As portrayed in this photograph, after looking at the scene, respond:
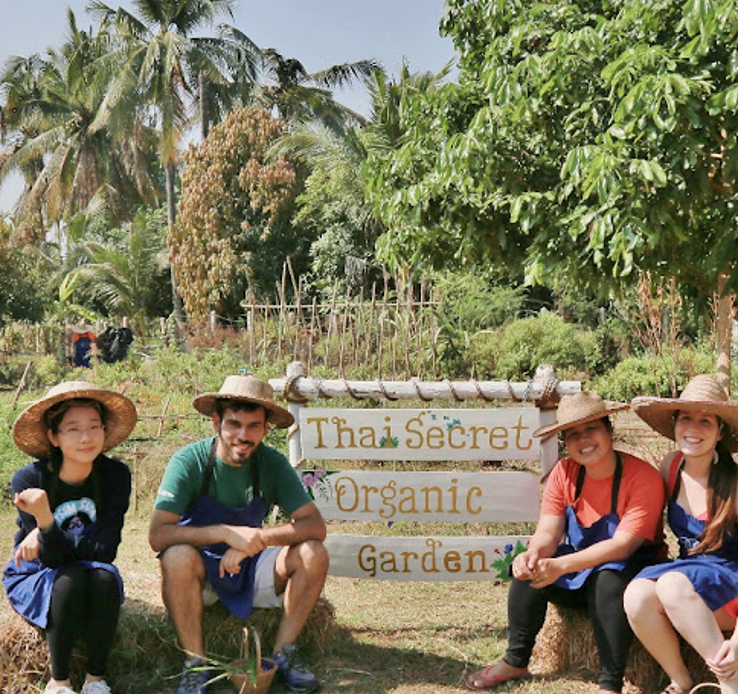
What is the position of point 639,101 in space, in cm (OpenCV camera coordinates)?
(115, -104, 410)

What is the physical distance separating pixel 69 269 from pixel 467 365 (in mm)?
20537

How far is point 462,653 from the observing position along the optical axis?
4393 millimetres

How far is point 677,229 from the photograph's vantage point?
174 inches

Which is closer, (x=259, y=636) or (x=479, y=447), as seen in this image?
(x=259, y=636)

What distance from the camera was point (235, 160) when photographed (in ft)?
75.2

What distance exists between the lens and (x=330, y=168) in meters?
21.5

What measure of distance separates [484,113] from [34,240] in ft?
94.6

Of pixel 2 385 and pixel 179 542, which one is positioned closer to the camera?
pixel 179 542

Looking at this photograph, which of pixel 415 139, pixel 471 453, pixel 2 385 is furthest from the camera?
pixel 2 385

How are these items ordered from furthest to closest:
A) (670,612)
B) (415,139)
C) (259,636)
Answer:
(415,139)
(259,636)
(670,612)

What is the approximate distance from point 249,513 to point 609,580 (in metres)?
1.51

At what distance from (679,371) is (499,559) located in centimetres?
787

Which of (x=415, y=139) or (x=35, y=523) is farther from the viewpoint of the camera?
(x=415, y=139)

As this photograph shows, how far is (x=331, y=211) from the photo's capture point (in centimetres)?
2110

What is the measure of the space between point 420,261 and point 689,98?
2599mm

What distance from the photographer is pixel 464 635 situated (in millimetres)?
4670

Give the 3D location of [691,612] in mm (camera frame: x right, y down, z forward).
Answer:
(1149, 945, 3395)

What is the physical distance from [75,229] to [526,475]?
29.4 meters

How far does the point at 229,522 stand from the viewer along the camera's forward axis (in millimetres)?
4091

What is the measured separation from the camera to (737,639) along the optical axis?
331 cm

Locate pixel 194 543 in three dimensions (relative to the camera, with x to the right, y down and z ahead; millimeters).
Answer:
(-702, 793, 3919)

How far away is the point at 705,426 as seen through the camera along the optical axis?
3.63 meters
